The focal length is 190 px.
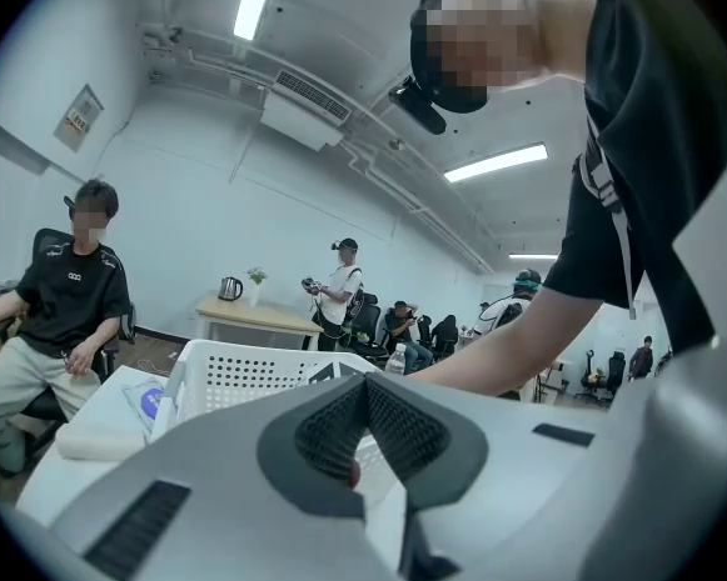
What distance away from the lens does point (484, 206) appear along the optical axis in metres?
3.63

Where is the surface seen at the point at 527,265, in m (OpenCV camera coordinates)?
(4.751, -0.671, 4.433)

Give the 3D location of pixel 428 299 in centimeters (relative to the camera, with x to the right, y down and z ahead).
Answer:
(147.5, 20.7, 416.0)

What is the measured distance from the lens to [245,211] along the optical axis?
202.6 cm

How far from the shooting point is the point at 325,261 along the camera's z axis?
272.2cm

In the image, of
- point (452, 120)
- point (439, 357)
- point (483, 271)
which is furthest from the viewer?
point (483, 271)

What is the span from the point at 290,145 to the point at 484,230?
4.91 meters

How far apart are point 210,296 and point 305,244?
1.39 meters

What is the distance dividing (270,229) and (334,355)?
233.1 centimetres

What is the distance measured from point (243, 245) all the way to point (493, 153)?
12.662ft

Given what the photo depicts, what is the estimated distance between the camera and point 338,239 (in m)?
2.79

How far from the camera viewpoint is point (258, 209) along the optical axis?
2.11 meters

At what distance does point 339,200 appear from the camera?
2.70 m

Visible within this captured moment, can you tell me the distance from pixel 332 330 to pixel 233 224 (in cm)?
176.2

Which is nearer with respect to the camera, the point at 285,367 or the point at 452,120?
the point at 285,367

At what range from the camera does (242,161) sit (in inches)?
73.30

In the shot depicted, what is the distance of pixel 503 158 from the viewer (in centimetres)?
143.9

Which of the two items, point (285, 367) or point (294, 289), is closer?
point (285, 367)

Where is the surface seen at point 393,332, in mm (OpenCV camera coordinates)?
(471, 673, 2927)

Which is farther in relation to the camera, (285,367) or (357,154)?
(357,154)

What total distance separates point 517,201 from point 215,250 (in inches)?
207.73

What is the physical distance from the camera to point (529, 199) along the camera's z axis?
2795 mm

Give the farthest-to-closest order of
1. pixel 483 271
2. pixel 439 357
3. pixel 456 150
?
pixel 483 271 → pixel 439 357 → pixel 456 150
